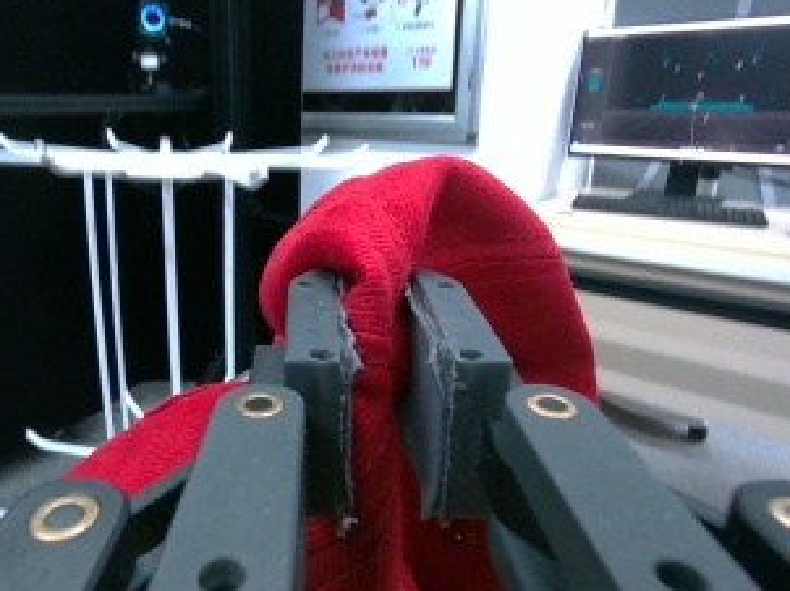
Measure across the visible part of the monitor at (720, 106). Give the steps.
Actual size ≈ 35.8 cm
Opposite edges: (715, 22), (725, 168)
Size in the image = sqrt((725 - 715)^2 + (168 - 22)^2) = 146 px
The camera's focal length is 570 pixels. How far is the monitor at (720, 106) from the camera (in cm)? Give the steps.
Depth = focal length * actual size / size in the image = 570 * 35.8 / 146 = 139.8 cm
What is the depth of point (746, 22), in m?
1.35
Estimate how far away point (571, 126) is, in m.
1.65
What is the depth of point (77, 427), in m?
1.63
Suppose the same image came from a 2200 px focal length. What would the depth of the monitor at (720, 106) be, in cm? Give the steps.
Depth = focal length * actual size / size in the image = 2200 * 35.8 / 146 = 539.5 cm
